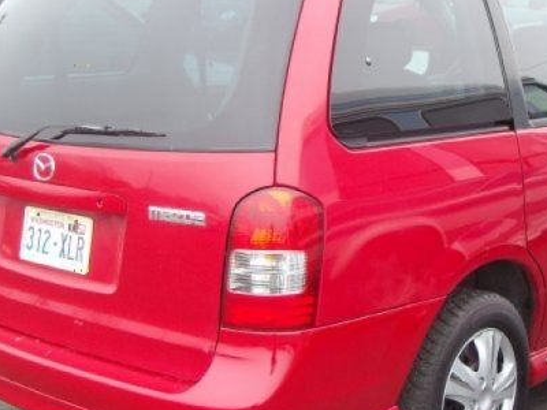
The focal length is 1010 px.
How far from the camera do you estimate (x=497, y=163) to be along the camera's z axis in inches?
129

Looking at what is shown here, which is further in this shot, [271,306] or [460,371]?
[460,371]

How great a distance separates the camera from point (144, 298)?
288 cm

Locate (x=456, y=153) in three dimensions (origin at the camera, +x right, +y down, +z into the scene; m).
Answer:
(0.57, -0.16, 3.14)

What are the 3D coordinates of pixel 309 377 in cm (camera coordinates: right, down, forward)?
(10, 47, 276)

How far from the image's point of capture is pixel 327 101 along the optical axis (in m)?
2.83

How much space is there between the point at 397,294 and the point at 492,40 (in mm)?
1067

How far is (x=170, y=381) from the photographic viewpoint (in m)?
2.84

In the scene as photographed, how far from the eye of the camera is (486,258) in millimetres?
3225

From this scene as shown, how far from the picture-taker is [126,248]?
290 centimetres

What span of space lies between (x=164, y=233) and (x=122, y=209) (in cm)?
16

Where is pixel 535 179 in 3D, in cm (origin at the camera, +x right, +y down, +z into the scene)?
(90, -9, 342)

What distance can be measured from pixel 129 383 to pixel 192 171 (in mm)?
635

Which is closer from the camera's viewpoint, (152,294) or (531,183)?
(152,294)

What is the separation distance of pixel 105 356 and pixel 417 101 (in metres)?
1.22

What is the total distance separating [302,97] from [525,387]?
4.87 ft

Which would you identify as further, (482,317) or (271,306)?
(482,317)

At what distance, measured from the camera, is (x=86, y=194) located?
295cm

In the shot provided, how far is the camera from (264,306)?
2705 millimetres

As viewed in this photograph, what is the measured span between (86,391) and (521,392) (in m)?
1.54

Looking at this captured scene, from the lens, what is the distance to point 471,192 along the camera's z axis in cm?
315
